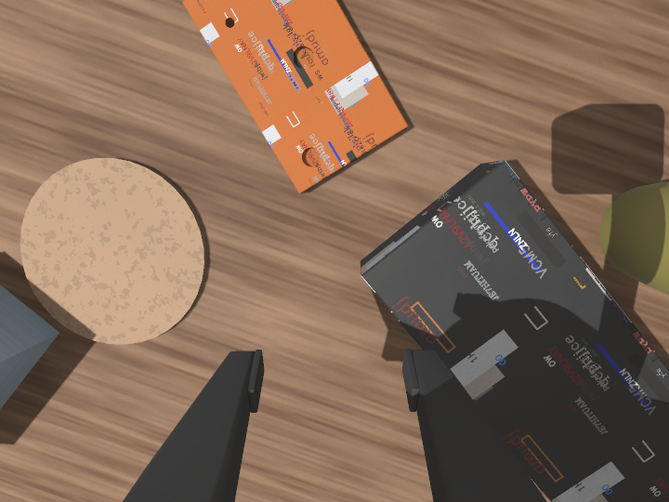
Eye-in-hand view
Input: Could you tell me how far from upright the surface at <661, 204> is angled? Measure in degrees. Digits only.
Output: 1
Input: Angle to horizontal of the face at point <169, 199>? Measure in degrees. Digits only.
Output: 0
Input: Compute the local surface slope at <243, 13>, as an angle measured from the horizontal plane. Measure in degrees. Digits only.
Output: 0
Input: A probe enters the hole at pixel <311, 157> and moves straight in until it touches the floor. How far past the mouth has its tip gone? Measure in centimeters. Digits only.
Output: 0.3
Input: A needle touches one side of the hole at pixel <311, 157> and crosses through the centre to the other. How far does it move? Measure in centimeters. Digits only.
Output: 0.9
